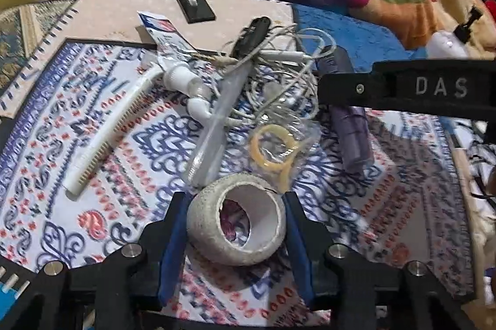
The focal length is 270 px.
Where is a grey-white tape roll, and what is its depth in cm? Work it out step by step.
Location: (263, 206)
Endpoints: (186, 219), (285, 219)
Size in pixels = 285 - 186 = 99 px
True size ~ 3.8 cm
Depth = focal length * true size / size in pixels = 270 * 3.8 / 99 = 10.4 cm
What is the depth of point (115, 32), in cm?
19.4
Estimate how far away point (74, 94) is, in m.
0.154
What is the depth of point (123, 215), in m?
0.118
